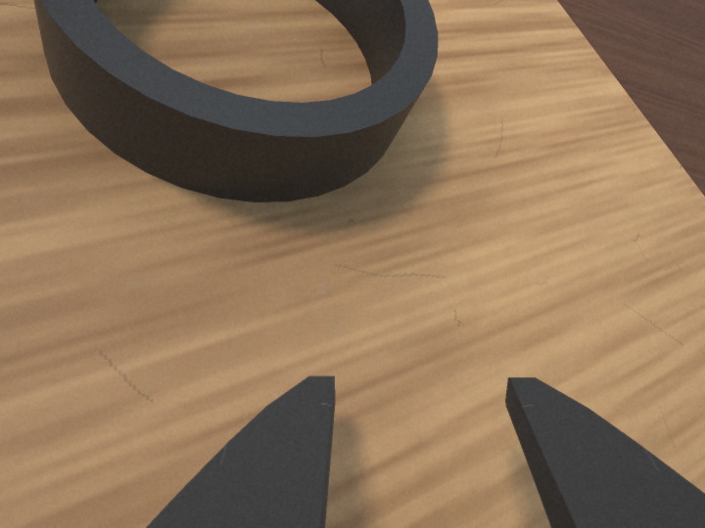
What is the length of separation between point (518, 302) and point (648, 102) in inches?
4.78

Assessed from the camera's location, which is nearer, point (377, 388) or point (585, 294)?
point (377, 388)

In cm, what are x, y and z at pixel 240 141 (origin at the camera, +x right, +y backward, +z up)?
(-2.2, -10.7, 2.4)

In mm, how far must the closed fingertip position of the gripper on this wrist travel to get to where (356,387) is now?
20

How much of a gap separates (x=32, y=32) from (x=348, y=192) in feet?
0.274

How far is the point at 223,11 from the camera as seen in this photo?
15.2 centimetres

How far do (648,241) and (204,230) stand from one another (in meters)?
0.133

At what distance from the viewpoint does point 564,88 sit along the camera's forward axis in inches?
7.49

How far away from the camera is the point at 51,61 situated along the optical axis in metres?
0.116

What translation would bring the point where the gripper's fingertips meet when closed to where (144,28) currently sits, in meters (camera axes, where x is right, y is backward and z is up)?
(-0.066, -0.042, 0.083)

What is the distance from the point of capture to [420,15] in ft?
0.461

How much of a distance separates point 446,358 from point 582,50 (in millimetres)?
148

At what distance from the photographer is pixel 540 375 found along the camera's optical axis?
0.130 meters

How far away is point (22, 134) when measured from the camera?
0.377 feet

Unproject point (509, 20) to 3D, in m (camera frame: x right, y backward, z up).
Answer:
(0.058, -0.199, 0.090)

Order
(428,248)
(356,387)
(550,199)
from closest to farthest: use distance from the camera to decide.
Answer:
1. (356,387)
2. (428,248)
3. (550,199)

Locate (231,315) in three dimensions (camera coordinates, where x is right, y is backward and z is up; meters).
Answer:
(-0.025, -0.112, -0.011)

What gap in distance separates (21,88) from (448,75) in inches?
4.67

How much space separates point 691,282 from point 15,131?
0.608ft

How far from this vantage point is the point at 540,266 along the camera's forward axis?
5.79 inches

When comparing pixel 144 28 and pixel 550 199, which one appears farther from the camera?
pixel 550 199

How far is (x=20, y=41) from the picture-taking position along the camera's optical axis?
0.411 feet

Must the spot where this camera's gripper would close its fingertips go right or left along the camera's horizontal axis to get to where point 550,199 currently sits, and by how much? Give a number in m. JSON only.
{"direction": "right", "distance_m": 0.047}

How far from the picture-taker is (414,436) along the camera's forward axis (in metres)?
0.113

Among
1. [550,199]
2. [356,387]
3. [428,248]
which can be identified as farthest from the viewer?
[550,199]

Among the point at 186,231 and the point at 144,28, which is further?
the point at 144,28
